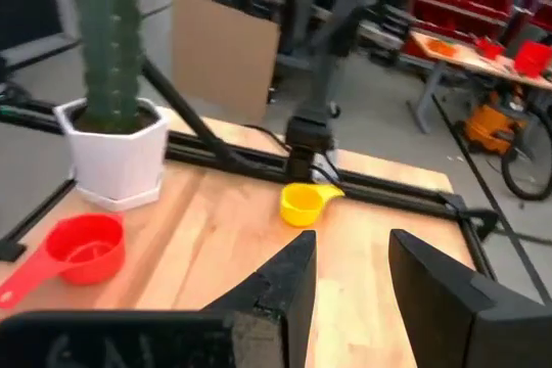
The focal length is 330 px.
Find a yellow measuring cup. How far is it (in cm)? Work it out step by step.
Pixel: (305, 197)
Opposite edges: (312, 184), (312, 223)
Size in pixels = 223 − 184 = 39 px
Actual size ≈ 7.3 cm
Depth = focal length × actual size ÷ size in pixels = 330 × 7.3 ÷ 39 = 61.8 cm
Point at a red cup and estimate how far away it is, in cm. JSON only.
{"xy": [80, 251], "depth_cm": 44.2}
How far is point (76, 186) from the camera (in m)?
0.535
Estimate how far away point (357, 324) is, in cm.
46.7
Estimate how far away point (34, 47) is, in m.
2.636
